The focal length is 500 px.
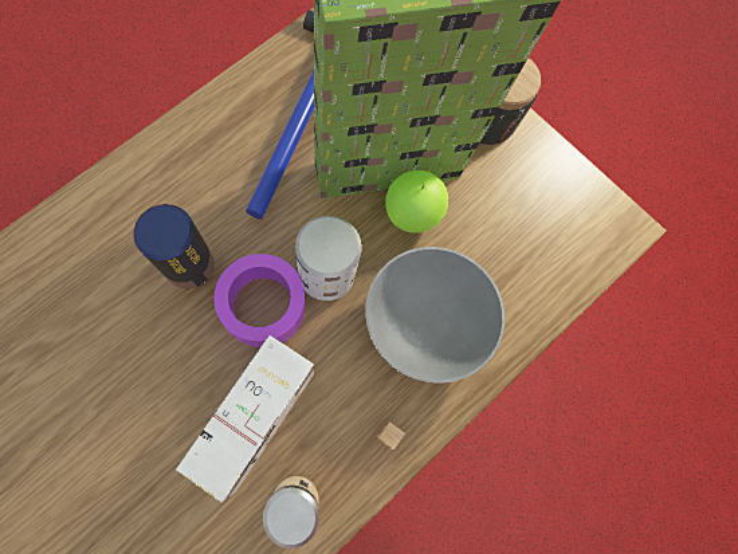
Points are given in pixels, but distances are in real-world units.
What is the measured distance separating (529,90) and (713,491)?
1309mm

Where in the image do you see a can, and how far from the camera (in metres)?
(293,513), 0.454 metres

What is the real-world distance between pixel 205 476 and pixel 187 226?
26.5cm

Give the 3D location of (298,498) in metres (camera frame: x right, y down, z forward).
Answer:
(-0.067, 0.208, 0.458)

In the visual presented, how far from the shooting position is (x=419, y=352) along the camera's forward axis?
25.30 inches

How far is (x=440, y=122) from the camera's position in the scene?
57.7 centimetres

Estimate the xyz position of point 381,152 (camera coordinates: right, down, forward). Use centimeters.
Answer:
(1.3, -14.7, 61.0)

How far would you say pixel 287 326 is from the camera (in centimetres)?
59.1

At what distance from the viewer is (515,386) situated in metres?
1.434

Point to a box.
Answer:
(420, 57)

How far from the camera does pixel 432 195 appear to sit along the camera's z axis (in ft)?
2.082

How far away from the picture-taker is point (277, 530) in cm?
44.8

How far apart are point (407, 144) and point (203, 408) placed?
402 millimetres

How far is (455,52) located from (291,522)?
0.452m

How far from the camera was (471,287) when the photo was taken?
644 mm

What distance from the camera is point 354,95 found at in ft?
1.631
